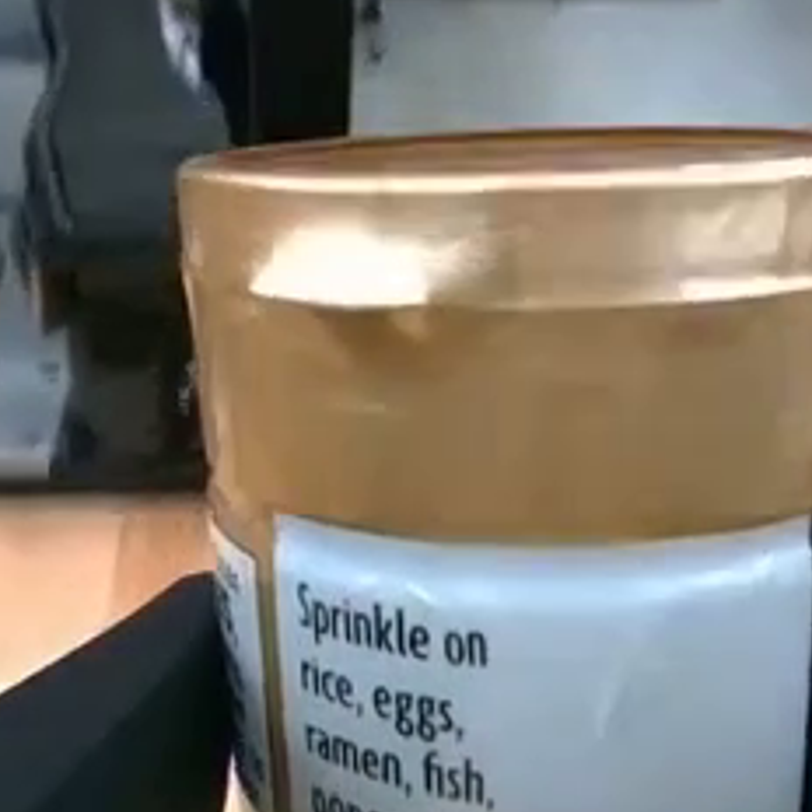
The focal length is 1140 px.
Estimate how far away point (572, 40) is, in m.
3.821
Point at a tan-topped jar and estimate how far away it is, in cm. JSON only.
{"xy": [554, 330], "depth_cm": 7.3}
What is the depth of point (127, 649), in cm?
8.5
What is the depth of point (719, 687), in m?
0.079
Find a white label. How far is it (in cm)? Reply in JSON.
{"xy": [547, 694], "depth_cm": 7.8}
